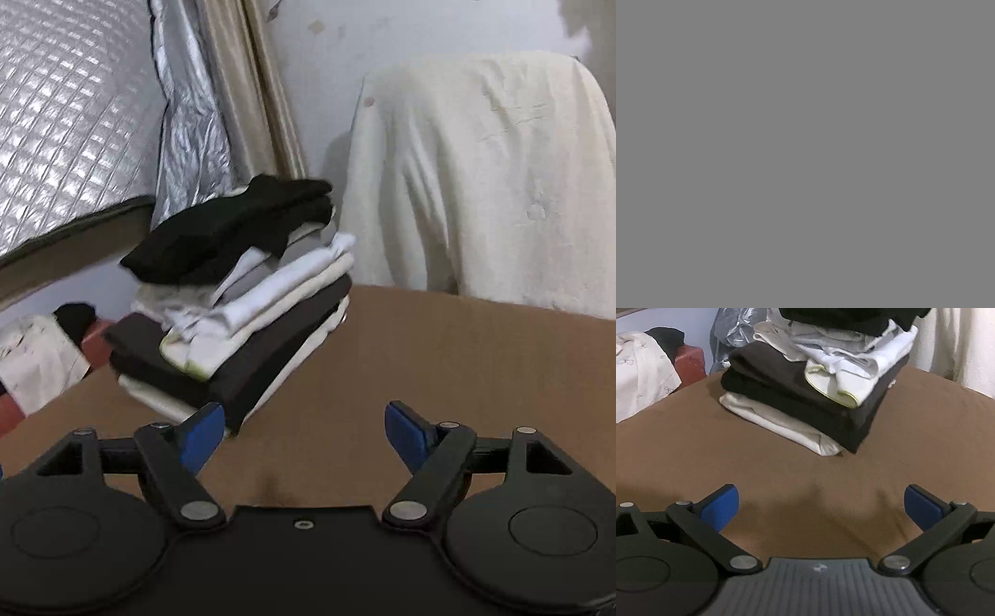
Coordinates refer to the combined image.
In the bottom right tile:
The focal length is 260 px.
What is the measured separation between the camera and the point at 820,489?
40.7cm

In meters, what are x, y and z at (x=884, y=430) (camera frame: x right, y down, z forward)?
(0.161, -0.062, 0.516)

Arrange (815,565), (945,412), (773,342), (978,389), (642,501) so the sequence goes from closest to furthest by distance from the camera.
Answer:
1. (815,565)
2. (642,501)
3. (773,342)
4. (945,412)
5. (978,389)

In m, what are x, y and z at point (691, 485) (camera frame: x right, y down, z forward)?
(-0.182, 0.041, 0.391)

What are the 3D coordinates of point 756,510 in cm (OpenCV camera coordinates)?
(-7.1, 7.2, 37.2)

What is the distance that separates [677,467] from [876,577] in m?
0.428

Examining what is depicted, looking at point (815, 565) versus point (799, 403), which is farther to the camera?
point (799, 403)

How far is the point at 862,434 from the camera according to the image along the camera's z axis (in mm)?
427

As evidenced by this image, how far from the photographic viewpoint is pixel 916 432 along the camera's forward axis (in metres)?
0.516

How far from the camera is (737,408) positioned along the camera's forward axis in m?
0.512

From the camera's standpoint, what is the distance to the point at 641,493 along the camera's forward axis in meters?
0.366

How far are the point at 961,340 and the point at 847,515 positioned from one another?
744 millimetres

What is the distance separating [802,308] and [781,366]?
0.354 ft

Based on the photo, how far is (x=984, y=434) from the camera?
20.43 inches

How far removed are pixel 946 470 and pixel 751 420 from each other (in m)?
0.390

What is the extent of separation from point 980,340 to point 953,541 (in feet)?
2.947

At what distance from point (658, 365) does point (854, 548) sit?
22.33 inches

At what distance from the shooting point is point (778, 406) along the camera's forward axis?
446 mm

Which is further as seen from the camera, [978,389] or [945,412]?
[978,389]

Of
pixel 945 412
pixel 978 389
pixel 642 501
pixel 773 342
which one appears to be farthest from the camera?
pixel 978 389

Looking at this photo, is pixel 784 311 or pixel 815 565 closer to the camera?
pixel 815 565

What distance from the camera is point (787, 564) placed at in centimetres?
6.5

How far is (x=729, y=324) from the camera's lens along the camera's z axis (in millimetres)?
864
